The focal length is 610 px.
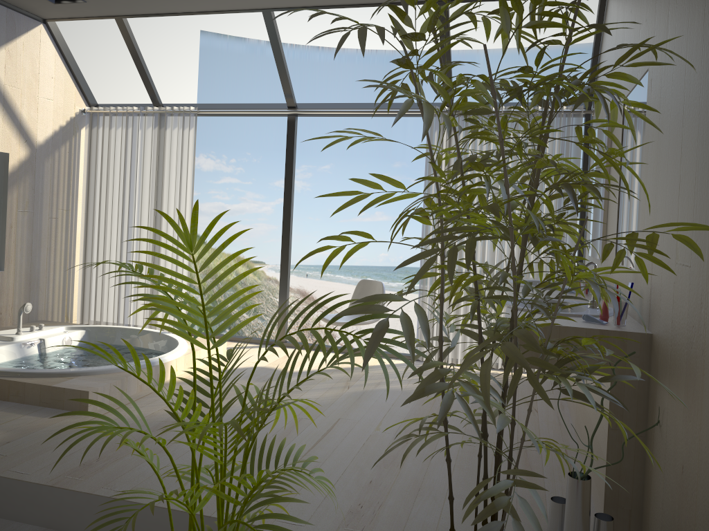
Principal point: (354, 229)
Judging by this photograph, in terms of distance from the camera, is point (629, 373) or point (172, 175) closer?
point (629, 373)

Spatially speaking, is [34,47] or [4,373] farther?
[34,47]

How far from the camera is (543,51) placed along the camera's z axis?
1.09 m

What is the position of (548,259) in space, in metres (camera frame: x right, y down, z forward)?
(1.49, 0.24, 4.72)

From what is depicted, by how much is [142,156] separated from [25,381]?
2.67 m

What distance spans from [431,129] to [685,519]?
144 inches

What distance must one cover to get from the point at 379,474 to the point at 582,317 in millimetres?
1138

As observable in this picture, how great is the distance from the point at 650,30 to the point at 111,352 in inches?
167

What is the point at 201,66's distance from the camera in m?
14.7

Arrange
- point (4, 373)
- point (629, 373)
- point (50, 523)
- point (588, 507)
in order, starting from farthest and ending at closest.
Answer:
point (4, 373), point (50, 523), point (629, 373), point (588, 507)

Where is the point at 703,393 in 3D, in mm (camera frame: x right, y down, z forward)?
(922, 434, 1617)

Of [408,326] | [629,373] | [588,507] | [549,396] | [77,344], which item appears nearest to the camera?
[408,326]

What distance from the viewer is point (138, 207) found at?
5.69 m

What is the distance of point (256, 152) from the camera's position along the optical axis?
1524 centimetres

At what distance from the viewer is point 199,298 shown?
14.8 metres

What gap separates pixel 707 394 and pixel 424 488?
4.59 ft

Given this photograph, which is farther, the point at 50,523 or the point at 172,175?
the point at 172,175

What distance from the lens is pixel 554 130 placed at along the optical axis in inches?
46.3

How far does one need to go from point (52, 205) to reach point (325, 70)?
10.9 m

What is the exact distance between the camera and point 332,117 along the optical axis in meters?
15.6

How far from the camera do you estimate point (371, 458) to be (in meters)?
2.94

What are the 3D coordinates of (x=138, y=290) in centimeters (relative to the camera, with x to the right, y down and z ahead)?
(-200, 57, 566)

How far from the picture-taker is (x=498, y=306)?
141 cm
